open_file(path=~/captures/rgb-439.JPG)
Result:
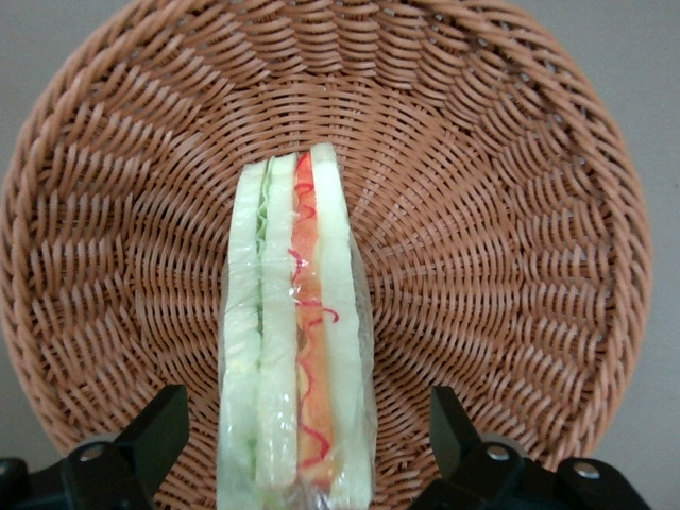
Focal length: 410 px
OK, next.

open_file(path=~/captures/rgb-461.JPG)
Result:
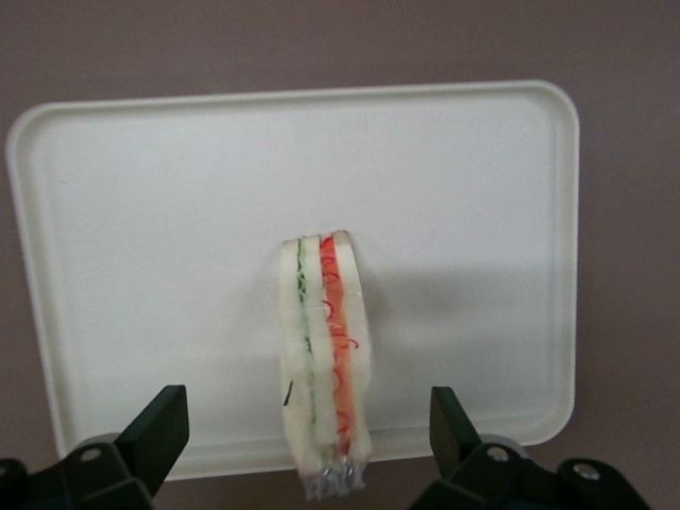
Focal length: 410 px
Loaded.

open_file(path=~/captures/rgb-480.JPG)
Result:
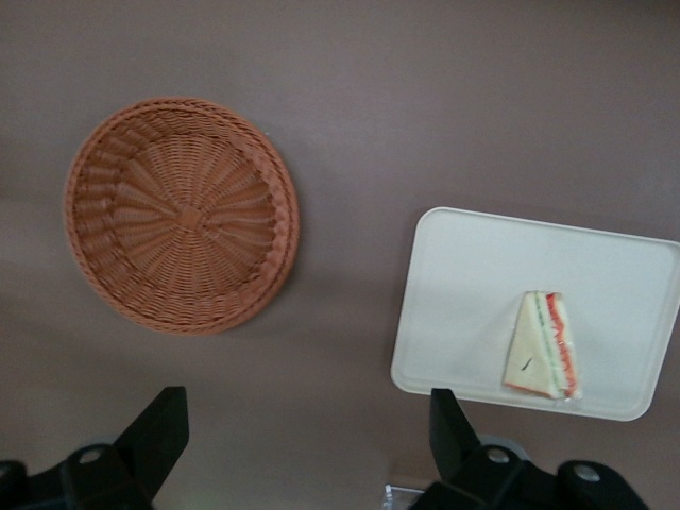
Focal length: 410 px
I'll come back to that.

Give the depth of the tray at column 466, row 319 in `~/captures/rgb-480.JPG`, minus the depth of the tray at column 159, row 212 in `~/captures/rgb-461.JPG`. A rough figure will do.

0.30 meters.

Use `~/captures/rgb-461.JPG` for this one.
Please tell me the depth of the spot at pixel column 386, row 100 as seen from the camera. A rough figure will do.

0.28 meters.

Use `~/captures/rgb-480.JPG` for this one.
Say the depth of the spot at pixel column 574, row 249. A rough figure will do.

0.56 meters.

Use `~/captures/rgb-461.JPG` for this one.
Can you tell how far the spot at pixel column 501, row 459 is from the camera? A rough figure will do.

0.10 meters.

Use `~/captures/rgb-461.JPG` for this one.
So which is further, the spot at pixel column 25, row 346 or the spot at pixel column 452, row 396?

The spot at pixel column 25, row 346.

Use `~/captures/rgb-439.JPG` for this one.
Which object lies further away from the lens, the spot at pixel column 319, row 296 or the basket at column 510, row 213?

The basket at column 510, row 213.

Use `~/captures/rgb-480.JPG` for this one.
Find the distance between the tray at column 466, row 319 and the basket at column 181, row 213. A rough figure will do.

0.42 meters.

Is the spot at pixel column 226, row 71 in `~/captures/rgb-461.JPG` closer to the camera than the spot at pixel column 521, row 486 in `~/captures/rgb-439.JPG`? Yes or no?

No.

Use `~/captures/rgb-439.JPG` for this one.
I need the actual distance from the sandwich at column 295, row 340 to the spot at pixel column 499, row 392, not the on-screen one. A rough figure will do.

0.14 meters.

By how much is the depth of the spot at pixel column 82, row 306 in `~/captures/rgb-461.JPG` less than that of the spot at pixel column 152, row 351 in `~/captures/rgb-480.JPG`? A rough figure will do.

0.31 meters.

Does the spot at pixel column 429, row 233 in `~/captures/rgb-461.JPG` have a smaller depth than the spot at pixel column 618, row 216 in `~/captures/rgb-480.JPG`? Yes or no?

Yes.

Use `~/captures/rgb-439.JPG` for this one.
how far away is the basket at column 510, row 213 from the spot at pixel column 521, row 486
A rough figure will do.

0.15 meters.

